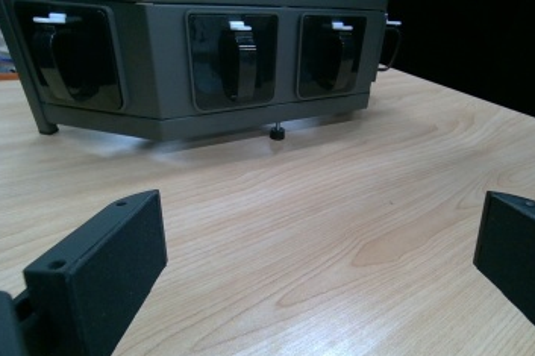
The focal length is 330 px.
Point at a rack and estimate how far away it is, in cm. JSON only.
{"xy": [156, 106], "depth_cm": 29.2}
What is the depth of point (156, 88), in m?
0.284
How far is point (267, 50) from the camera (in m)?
0.319
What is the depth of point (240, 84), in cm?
29.6
